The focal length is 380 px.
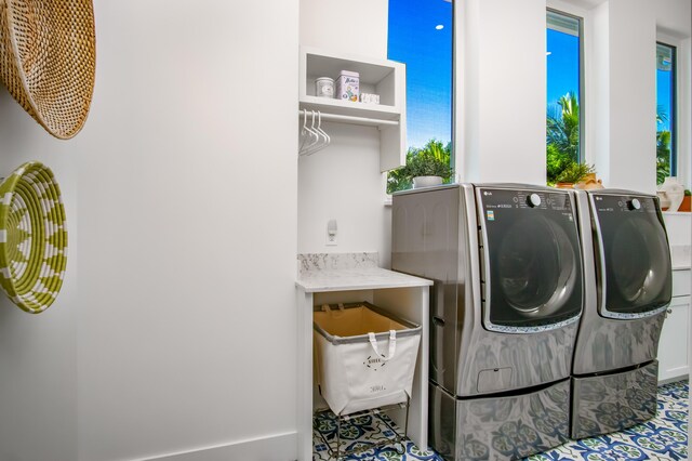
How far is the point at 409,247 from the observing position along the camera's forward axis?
200 cm

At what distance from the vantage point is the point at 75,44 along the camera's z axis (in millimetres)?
1098

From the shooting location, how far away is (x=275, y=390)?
5.45ft

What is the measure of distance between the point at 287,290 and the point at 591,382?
1.58 meters

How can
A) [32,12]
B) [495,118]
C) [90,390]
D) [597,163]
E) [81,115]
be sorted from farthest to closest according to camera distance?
[597,163]
[495,118]
[90,390]
[81,115]
[32,12]

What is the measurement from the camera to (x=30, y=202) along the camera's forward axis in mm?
994

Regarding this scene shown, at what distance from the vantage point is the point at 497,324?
5.17 ft

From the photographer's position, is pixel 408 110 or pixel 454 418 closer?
pixel 454 418

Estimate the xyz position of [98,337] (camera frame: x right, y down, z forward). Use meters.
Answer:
(-0.94, 0.40, 1.42)

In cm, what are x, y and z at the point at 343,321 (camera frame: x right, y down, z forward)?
(-2, 52, 212)

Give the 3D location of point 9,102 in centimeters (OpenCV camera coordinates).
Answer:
(-90, -34, 100)

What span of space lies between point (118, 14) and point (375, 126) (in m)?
1.33

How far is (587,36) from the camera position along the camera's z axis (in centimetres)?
301

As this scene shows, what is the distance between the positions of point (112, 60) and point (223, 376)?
1.32 m

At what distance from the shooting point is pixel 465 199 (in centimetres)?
159

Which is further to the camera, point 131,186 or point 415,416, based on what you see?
point 415,416

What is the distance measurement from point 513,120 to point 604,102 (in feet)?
3.19

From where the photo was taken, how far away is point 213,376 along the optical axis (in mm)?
1569

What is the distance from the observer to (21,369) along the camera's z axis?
1077 millimetres

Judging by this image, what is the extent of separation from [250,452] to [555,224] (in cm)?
169

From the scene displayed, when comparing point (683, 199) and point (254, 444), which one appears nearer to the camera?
point (254, 444)

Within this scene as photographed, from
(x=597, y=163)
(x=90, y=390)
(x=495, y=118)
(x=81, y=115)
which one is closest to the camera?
(x=81, y=115)

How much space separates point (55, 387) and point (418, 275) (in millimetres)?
1519
